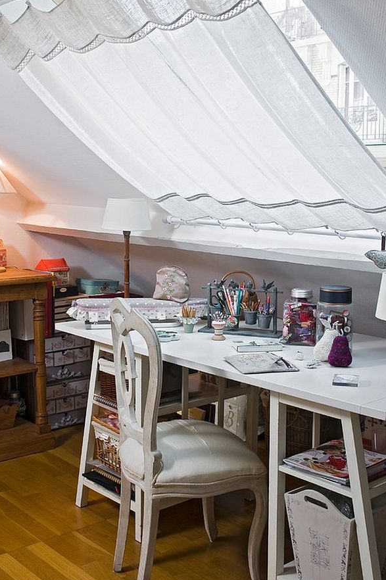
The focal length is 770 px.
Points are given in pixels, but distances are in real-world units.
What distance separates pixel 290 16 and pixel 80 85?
34.7 inches

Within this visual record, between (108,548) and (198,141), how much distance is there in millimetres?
1481

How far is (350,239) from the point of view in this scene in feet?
9.06

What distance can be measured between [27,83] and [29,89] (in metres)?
0.09

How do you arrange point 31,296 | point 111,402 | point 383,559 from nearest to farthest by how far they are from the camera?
1. point 383,559
2. point 111,402
3. point 31,296

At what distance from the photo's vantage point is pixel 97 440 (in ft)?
10.2

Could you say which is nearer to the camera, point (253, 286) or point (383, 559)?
point (383, 559)

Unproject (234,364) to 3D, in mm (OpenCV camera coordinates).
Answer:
(129, 232, 2404)

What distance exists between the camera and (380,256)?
8.26 feet

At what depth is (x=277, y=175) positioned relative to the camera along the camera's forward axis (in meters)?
2.60

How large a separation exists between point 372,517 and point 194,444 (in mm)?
605

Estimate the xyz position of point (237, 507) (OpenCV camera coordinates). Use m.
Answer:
(0.18, 0.87, 3.09)

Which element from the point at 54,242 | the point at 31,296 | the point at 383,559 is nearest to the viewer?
the point at 383,559

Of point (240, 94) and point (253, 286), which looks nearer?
point (240, 94)

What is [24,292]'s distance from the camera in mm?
3683

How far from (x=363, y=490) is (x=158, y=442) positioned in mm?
689

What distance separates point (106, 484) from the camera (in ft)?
9.80

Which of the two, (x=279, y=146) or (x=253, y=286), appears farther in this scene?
(x=253, y=286)

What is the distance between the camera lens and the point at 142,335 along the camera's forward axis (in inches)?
89.7

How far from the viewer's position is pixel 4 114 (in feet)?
11.1

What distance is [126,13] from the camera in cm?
236

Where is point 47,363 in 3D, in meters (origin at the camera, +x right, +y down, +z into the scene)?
(-0.74, 0.37, 3.93)

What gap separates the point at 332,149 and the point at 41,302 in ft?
6.21
